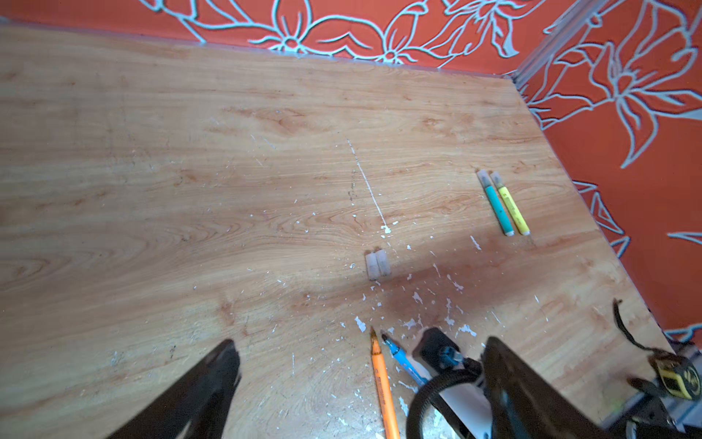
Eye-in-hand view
**distance from camera to the pen caps at (377,264)?**
365 millimeters

**How far away from the viewer does the point at (321,135) sit?**
436 millimeters

**Quick one: depth of the point at (125,343)?**
255 millimeters

